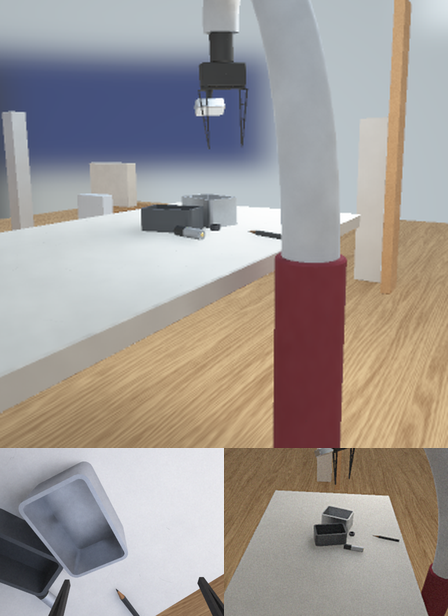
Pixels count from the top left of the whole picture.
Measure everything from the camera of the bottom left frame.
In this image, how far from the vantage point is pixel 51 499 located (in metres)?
0.243

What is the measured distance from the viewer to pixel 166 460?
0.749ft

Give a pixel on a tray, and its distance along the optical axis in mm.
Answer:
(8, 555), 281 mm

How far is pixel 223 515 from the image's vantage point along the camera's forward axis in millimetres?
267

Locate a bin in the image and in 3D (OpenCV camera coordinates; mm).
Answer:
(76,520), at (-46, -14, 258)

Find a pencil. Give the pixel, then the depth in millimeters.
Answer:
(129, 607), 337 millimeters

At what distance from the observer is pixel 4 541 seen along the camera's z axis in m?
0.269

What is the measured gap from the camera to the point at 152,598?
1.123 ft

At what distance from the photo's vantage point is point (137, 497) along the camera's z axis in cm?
24.9

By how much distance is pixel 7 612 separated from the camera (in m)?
0.345

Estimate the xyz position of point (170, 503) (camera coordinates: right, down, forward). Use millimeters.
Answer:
(75, -36, 255)

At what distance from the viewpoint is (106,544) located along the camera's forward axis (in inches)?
10.28
